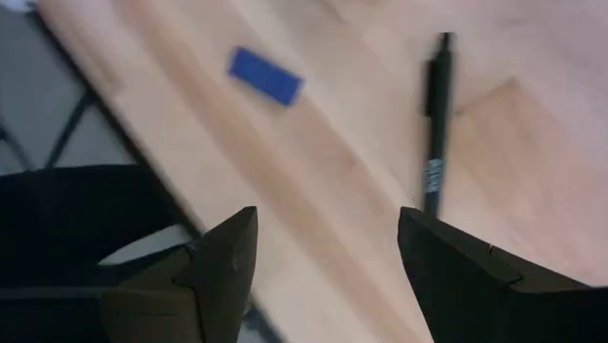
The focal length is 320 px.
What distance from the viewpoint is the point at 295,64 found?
0.201 metres

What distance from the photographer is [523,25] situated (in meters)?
0.150

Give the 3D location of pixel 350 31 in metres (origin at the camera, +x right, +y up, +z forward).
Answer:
(0.027, 0.081, 0.183)

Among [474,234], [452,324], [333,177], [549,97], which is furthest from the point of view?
[333,177]

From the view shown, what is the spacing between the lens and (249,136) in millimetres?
227

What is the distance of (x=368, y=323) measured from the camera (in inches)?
8.75

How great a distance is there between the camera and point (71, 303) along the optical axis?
3.3cm

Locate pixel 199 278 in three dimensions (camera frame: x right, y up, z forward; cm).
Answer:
(-2.0, -2.0, 6.1)

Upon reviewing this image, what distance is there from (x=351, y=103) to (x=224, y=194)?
0.395 feet

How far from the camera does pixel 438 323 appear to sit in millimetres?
83

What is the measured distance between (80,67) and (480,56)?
316mm

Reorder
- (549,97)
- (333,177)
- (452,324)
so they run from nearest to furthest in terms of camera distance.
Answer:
1. (452,324)
2. (549,97)
3. (333,177)

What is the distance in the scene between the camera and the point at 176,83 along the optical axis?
0.794ft

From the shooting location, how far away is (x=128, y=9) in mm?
245

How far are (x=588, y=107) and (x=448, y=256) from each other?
131 millimetres

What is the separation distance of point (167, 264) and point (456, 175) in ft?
0.525

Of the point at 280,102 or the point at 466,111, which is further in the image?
the point at 280,102

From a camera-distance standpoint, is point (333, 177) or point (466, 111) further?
point (333, 177)

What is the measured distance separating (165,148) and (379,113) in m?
0.175

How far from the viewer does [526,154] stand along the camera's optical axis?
0.162 m

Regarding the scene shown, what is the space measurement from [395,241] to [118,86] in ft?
0.828

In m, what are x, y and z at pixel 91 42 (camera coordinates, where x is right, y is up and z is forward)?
(-0.182, 0.110, 0.269)

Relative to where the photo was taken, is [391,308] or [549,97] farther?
[391,308]
